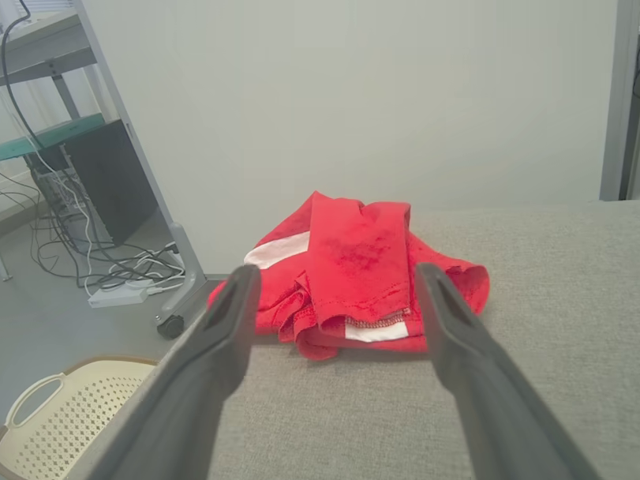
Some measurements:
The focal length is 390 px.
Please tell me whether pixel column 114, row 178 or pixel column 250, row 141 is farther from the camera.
pixel column 114, row 178
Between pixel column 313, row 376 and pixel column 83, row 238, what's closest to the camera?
pixel column 313, row 376
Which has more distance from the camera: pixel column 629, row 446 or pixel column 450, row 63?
pixel column 450, row 63
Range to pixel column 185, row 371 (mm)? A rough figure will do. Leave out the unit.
70
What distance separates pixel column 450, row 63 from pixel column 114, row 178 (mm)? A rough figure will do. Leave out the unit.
1585
